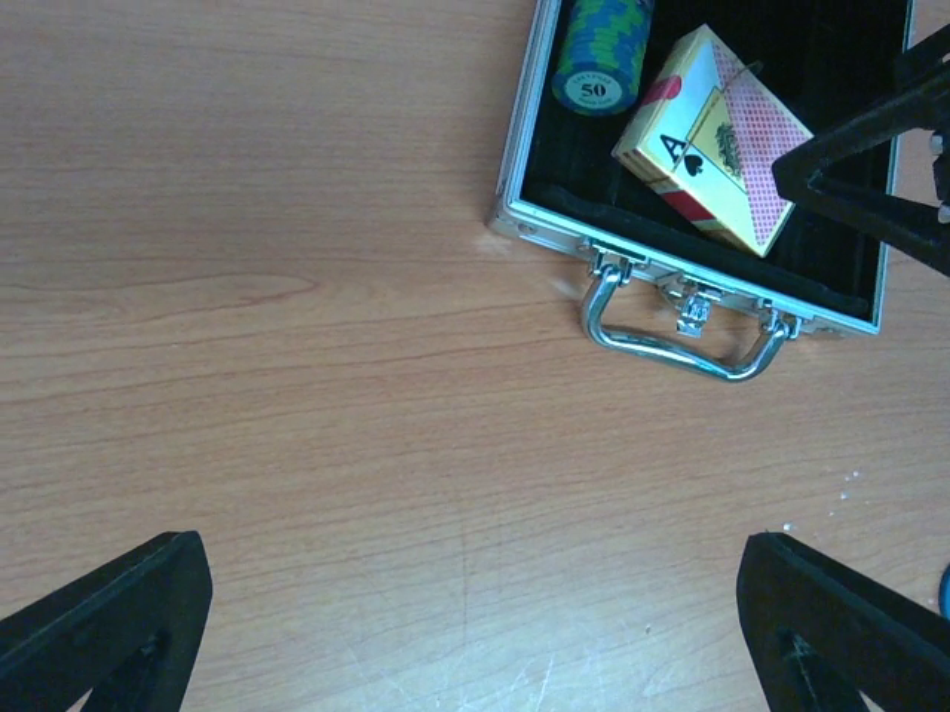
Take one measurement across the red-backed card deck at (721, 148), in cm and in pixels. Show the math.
Physical size ≈ 7.1 cm
Endpoints: (672, 207), (771, 90)
Size in the image = √((771 − 672)² + (207 − 90)²) = 153 px
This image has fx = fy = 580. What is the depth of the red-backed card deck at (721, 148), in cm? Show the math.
Depth = focal length × physical size ÷ size in the image = 580 × 7.1 ÷ 153 = 26.9 cm
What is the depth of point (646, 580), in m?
0.27
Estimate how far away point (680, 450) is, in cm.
28.8
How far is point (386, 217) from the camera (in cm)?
25.9
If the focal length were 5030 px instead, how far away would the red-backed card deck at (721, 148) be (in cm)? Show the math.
Depth = focal length × physical size ÷ size in the image = 5030 × 7.1 ÷ 153 = 233.4 cm
